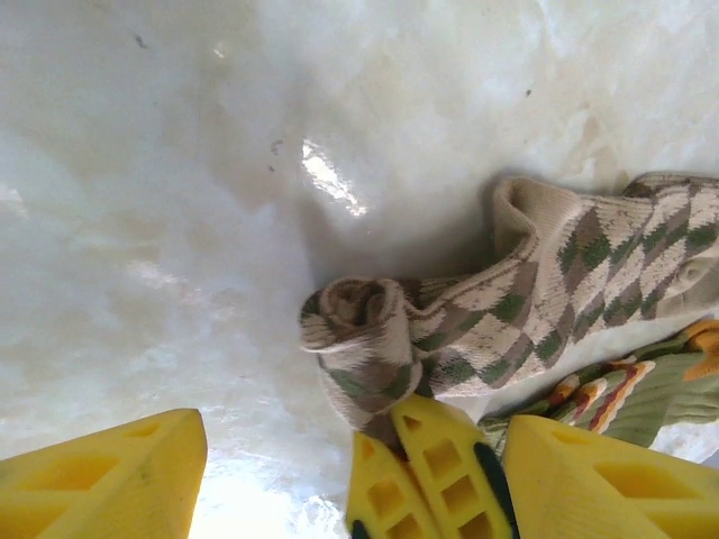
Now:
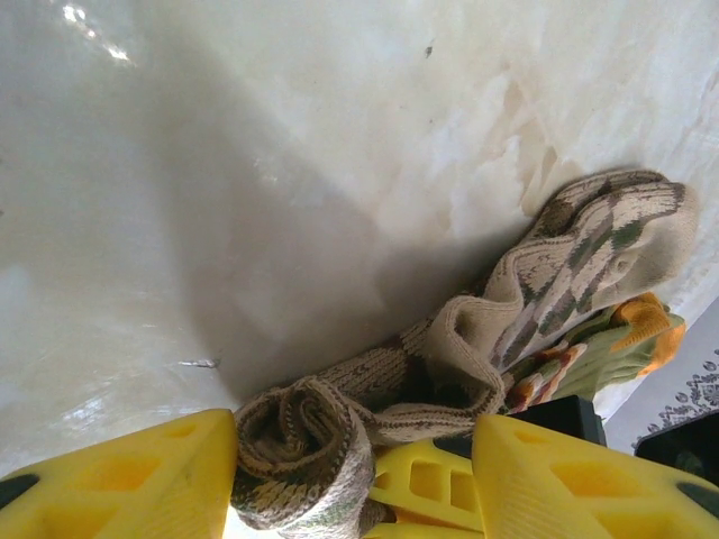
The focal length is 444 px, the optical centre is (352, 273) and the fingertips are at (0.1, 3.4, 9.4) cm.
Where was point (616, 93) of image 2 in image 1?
[687, 130]
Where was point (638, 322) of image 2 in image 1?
[714, 353]
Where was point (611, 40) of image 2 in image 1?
[681, 89]
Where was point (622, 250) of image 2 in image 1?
[694, 256]
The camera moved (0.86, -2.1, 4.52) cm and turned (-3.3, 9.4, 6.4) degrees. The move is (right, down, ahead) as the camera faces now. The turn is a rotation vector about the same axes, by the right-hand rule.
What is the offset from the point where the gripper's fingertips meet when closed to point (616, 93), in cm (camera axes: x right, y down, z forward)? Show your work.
Same point in image 1: (687, 130)
Lens distortion: small
Corrected for the turn = (687, 130) rotated by (3.3, -9.4, -6.4) degrees = (573, 87)
Parallax in x = 573 − 616 = -43 px
Pixels from centre = 573 − 352 = 221 px
Depth = (focal length × move right − pixels from centre × move ahead) ÷ parallax = (444 × 0.86 − 221 × 4.52) ÷ (-43) = (381.84 − 998.92) ÷ (-43) = -617.08 ÷ (-43) = 14.4 cm
Right of the camera = (x − centre x) × depth ÷ focal length = (616 − 352) × 14.4 ÷ 444 = 8.6 cm
Down from the camera = (y − centre y) × depth ÷ focal length = (93 − 273) × 14.4 ÷ 444 = -5.8 cm
Offset = (right, down, depth) − fingertips = (8.6, -5.8, 14.4) − (0.1, 3.4, 9.4) = (8.5, -9.2, 5.0) cm
Between the fingers? no
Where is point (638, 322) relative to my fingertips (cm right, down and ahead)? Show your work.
Same point in image 1: (714, 353)
Lens distortion: small
Corrected for the turn = (714, 353) rotated by (3.3, -9.4, -6.4) degrees = (609, 287)
Parallax in y = 287 − 322 = -35 px
Pixels from centre = 287 − 273 = 14 px
Depth = (focal length × move down − pixels from centre × move ahead) ÷ parallax = (444 × (-2.1) − 14 × 4.52) ÷ (-35) = (-932.4 − 63.28) ÷ (-35) = -995.68 ÷ (-35) = 28.4 cm
Right of the camera ≈ 18.6 cm
Down from the camera ≈ 3.2 cm
Offset = (right, down, depth) − fingertips = (18.6, 3.2, 28.4) − (0.1, 3.4, 9.4) = (18.5, -0.2, 19.0) cm
Between the fingers? no
